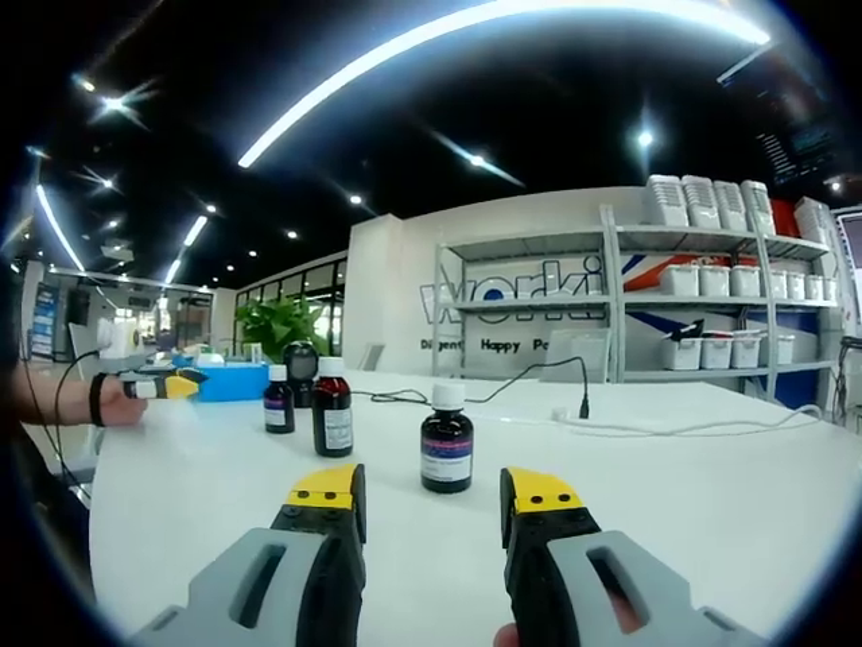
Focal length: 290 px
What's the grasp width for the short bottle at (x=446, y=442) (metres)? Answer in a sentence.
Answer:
The breadth of the short bottle at (x=446, y=442) is about 0.044 m.
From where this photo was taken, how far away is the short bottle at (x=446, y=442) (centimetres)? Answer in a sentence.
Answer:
The short bottle at (x=446, y=442) lies at roughly 22.2 cm from the camera.
